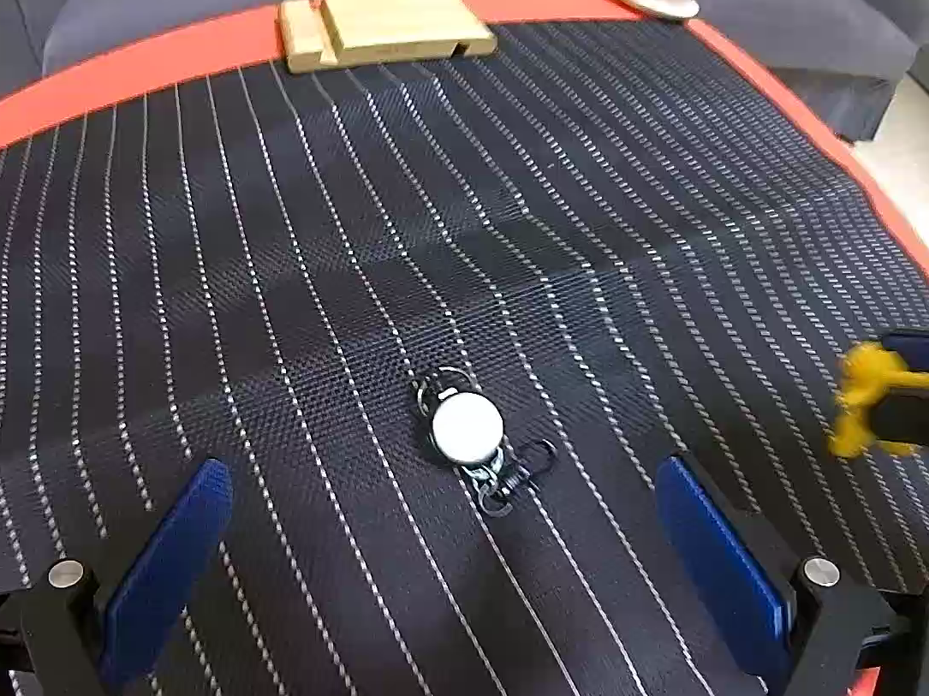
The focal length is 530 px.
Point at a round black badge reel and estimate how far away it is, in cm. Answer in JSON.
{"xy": [463, 419], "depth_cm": 16.2}
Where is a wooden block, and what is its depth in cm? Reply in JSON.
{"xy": [378, 25], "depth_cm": 28.5}
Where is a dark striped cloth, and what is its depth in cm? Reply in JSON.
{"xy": [230, 268], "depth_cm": 19.9}
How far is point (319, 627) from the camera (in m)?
0.135
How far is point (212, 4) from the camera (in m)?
0.412
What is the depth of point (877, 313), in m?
0.231
